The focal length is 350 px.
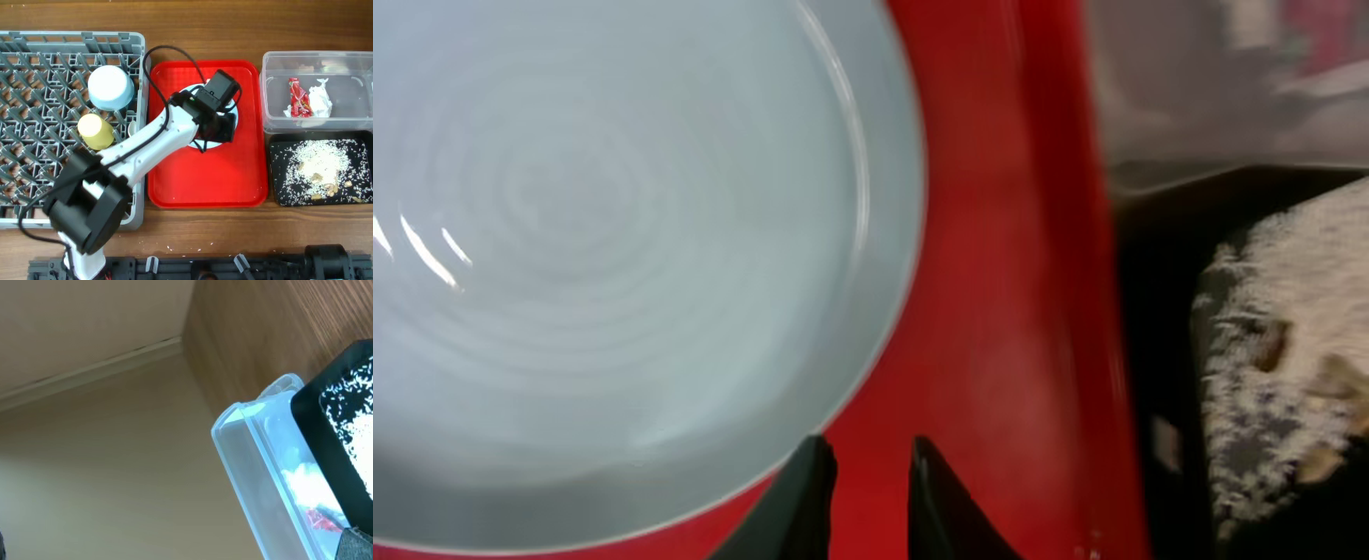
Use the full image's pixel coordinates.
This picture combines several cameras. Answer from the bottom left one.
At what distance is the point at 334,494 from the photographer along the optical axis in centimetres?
47.8

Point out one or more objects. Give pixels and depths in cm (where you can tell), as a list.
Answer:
- white napkin (301, 476): 54.6 cm
- beige wall (78, 482): 83.0 cm
- clear plastic tub (253, 482)
- red wrapper (325, 518): 52.3 cm
- black tray (325, 408): 47.1 cm

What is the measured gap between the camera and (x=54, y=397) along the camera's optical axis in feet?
2.880

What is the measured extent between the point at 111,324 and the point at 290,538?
0.566m

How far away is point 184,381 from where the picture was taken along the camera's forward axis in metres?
0.943

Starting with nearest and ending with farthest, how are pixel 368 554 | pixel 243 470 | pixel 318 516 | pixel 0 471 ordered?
pixel 368 554
pixel 318 516
pixel 243 470
pixel 0 471

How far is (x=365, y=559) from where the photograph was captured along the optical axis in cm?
8.4

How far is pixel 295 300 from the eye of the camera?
0.477 meters

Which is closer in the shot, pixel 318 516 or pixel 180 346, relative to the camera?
pixel 318 516

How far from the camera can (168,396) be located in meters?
0.924

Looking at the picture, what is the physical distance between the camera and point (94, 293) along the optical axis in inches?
25.18

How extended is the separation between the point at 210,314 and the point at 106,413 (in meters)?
0.362

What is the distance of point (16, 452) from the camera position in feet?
2.712

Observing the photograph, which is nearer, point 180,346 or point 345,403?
point 345,403

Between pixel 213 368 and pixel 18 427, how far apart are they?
502mm

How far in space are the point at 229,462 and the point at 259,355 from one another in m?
0.199

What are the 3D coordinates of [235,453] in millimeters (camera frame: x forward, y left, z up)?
(646, -90, -62)

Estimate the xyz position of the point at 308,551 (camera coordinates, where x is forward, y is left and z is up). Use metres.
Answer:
(0.598, -0.205, -0.222)
